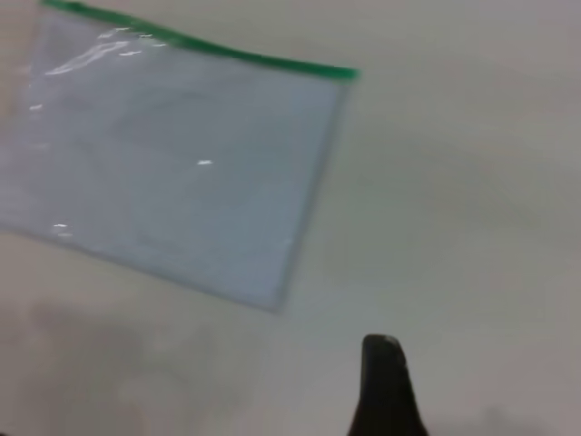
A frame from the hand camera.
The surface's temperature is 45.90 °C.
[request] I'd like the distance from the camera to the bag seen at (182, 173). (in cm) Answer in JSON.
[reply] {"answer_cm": 50.4}
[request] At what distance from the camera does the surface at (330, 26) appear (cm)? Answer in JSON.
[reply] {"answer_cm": 54.0}
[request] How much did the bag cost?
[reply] The photo doesn't show what the bag cost, so I can't tell.
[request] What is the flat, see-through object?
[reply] A clear plastic bag
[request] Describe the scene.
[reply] A clear plastic bag with a green top edge lies flat on a pale surface. A dark, blurry shape, probably part of the gripper, pokes up from the bottom edge. The rest of the surface looks mostly empty.
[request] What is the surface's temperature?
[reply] 45.90 °C
